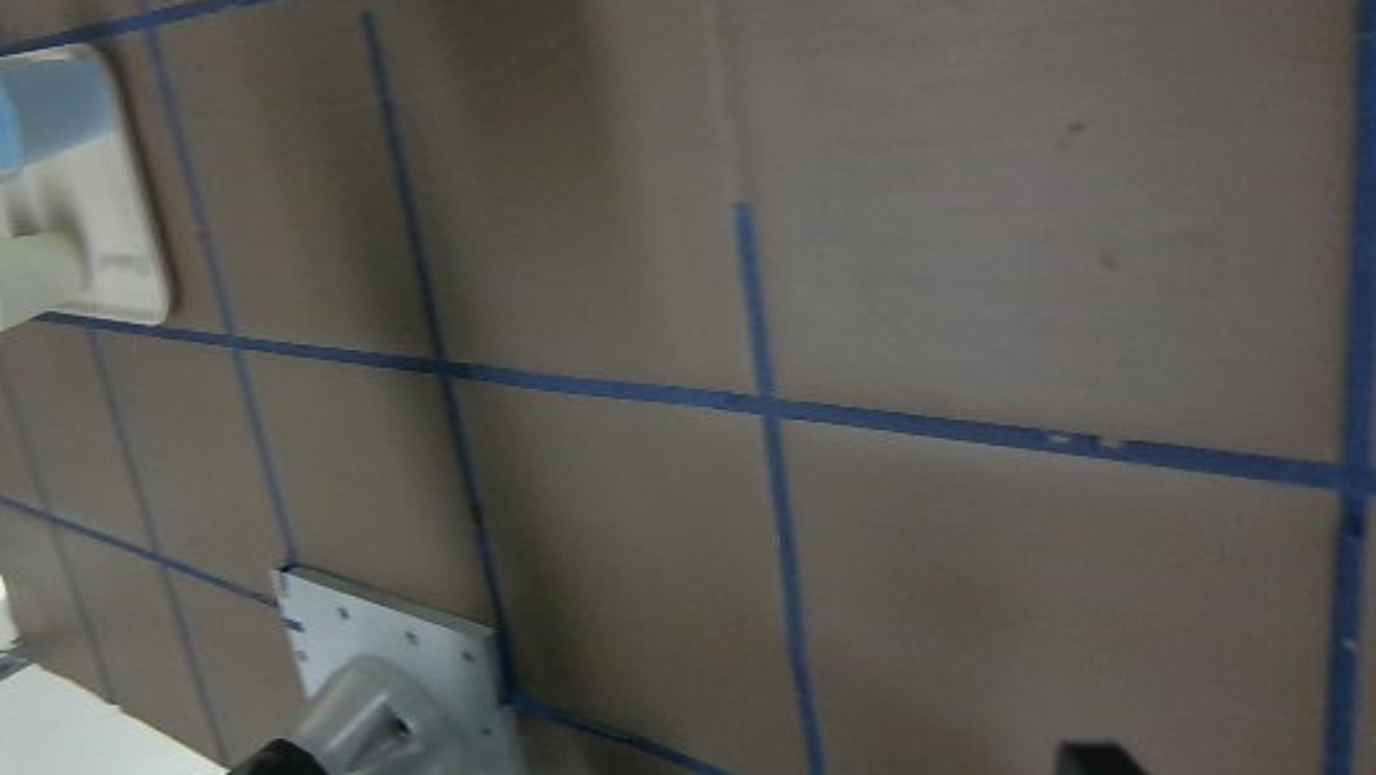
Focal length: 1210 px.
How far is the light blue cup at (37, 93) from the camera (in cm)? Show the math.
Physical span ~ 6.7 cm
Edges: (30, 59), (49, 153)
Apparent span = sqrt((49 - 30)**2 + (153 - 59)**2) = 96 px
Depth = focal length * physical span / apparent span = 1210 * 6.7 / 96 = 84.4 cm
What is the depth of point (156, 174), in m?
0.898
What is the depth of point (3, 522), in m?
1.419
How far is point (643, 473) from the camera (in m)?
0.663
